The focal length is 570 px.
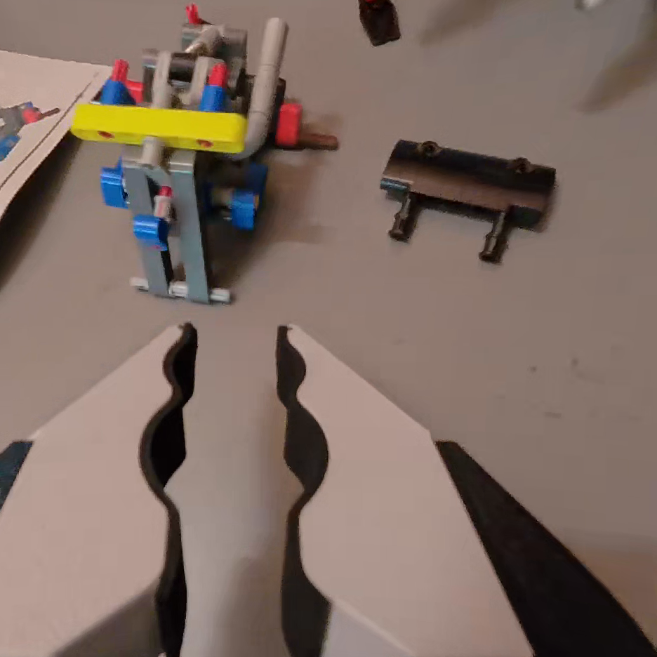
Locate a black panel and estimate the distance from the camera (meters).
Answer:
[469, 184], 0.217 meters

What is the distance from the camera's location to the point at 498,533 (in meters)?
0.08

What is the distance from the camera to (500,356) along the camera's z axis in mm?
199

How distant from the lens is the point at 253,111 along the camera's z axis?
0.19 metres

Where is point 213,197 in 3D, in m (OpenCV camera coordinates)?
(-0.043, -0.044, 0.200)

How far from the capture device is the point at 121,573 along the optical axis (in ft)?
0.22

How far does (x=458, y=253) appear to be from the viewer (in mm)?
217

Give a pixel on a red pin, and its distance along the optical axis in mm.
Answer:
(376, 12), 265 mm

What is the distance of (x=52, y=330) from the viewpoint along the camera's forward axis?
206mm

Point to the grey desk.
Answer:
(476, 410)

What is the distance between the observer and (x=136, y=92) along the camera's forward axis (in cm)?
18.1

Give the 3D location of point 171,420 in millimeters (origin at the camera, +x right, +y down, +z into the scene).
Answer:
(-29, 17, 98)

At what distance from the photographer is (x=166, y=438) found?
0.10 m
